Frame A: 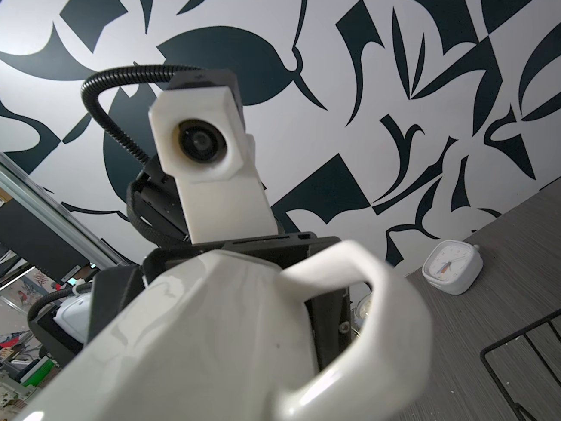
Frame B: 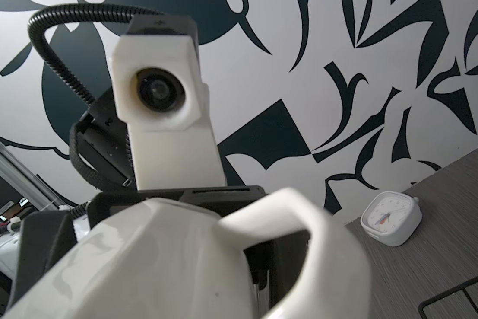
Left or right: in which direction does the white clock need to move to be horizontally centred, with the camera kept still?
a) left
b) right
a
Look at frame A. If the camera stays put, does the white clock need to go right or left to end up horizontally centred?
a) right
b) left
b
